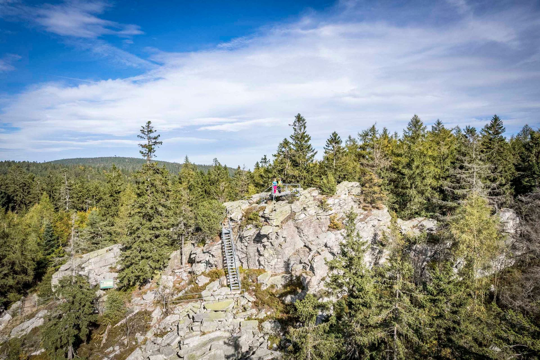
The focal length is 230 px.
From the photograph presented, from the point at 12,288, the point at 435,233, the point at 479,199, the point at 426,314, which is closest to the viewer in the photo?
the point at 426,314

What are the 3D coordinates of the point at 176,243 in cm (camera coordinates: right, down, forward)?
(-1329, 905, 3256)

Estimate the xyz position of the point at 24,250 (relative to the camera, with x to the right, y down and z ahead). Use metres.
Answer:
(-40.54, 11.68, 37.88)

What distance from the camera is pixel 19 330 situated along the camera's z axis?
26484 millimetres

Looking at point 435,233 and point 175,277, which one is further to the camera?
point 175,277

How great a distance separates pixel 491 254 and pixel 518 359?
9.57m

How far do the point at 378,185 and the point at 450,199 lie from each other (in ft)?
27.1

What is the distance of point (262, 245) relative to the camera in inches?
1002

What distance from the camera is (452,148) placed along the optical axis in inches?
1253

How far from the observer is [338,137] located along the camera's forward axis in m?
34.7

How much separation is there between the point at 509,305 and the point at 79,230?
6003 cm

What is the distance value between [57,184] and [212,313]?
86262 mm

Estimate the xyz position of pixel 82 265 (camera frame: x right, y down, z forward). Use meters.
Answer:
(-26.68, 12.15, 32.75)

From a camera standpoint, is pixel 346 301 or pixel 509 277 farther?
pixel 509 277

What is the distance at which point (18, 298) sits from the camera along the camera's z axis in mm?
34312

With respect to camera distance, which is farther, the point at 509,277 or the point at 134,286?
the point at 134,286

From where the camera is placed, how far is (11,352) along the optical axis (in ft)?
72.3

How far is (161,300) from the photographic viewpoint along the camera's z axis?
80.4 ft

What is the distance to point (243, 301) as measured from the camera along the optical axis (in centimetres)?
2188

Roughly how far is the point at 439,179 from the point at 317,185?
594 inches

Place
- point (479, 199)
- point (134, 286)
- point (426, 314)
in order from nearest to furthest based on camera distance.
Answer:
point (426, 314)
point (479, 199)
point (134, 286)

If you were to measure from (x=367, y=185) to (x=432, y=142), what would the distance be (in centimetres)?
2002

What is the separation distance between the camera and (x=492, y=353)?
10.6 meters
